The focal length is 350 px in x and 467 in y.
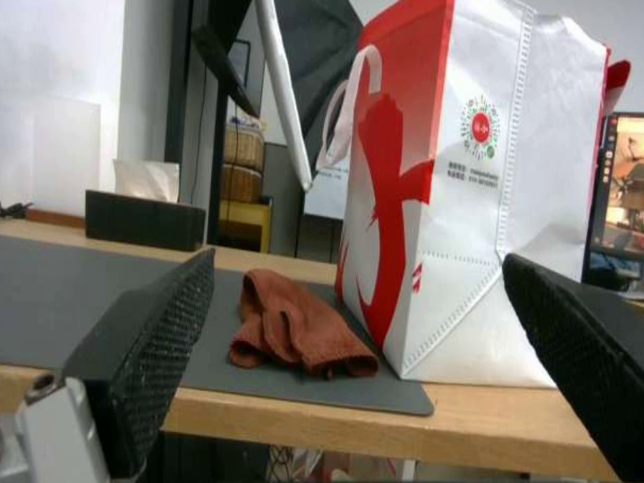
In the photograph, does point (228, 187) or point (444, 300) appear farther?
point (228, 187)

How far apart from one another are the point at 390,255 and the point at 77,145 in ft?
2.834

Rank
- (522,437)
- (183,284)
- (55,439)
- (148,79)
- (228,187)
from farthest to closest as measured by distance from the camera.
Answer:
(228,187) → (148,79) → (522,437) → (183,284) → (55,439)

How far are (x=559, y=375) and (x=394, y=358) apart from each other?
254 mm

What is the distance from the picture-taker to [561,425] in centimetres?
29.9

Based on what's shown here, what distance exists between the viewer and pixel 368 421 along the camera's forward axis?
261 millimetres

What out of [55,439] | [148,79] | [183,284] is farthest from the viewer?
[148,79]

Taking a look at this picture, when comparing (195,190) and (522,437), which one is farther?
(195,190)

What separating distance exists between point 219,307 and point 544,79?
16.16 inches

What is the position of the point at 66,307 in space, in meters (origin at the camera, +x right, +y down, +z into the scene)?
(-0.268, 0.052, 0.363)

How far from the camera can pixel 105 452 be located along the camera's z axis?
0.071m

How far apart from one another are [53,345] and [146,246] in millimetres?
521

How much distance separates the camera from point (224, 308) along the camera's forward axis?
0.446 meters

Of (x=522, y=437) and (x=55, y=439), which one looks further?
(x=522, y=437)

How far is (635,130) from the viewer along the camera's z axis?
869 millimetres

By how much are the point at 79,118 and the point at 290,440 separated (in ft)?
2.971

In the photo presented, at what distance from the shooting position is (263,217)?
251.1cm

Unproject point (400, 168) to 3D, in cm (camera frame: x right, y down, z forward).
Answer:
(8.2, -5.7, 36.4)

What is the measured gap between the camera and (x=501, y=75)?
0.330 metres

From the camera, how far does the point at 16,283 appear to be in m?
0.410

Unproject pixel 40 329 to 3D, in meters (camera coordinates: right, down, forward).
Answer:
(-0.250, 0.059, 0.309)

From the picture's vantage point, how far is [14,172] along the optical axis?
883 millimetres

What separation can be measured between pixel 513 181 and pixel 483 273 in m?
0.076
